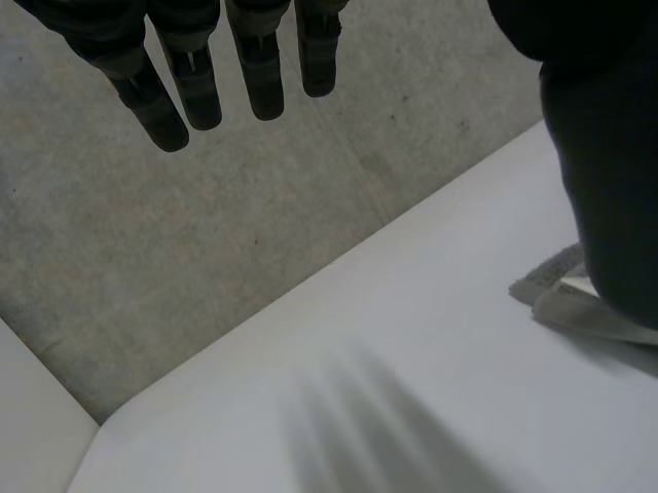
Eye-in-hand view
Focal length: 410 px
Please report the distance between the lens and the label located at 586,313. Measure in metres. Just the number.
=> 0.228
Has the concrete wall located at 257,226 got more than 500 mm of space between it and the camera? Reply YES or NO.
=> YES
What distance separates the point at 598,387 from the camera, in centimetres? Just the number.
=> 20.5
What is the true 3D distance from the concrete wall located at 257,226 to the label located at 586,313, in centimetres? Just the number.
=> 50.5
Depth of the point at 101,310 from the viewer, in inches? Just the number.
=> 23.9
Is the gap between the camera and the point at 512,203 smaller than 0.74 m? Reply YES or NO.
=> YES
